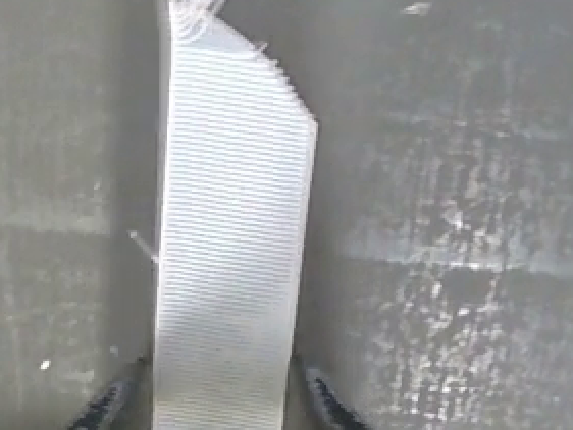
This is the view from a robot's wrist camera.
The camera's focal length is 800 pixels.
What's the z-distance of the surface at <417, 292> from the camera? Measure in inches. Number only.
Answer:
5.8
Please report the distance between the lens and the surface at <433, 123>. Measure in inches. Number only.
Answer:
5.5
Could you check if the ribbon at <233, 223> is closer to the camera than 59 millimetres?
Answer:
no
